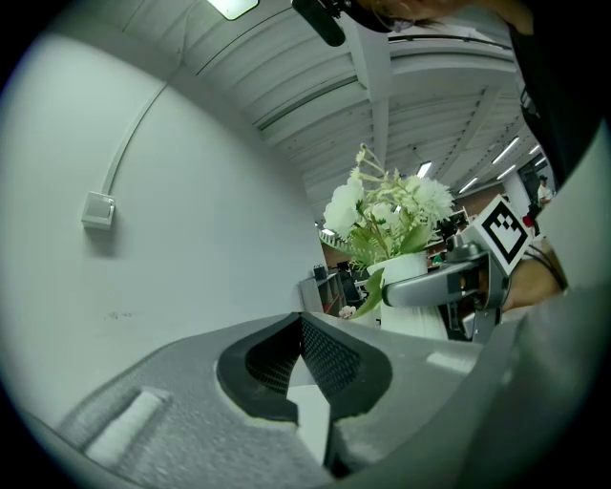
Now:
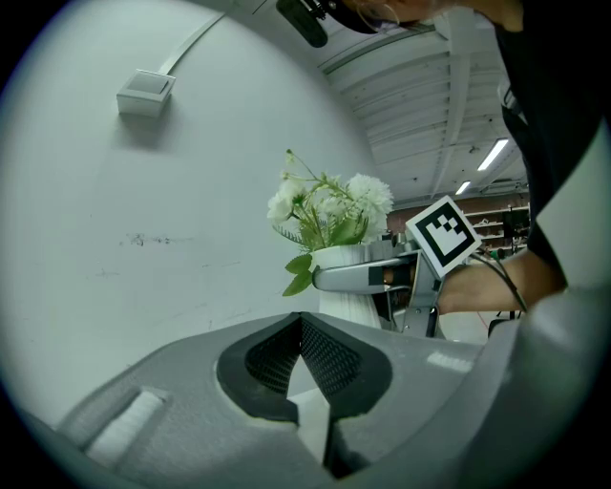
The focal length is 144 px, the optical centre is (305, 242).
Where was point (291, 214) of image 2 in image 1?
[354, 222]
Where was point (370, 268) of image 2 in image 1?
moved
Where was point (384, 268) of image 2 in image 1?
moved
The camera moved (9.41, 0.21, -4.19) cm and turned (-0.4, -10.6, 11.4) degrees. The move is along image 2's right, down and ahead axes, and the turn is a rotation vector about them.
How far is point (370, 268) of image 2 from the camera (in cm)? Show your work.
Match in image 1: it moved, so can't triangulate
Depth: about 13.5 cm
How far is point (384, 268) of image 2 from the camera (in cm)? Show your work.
Match in image 1: it moved, so can't triangulate
Depth: about 13.5 cm
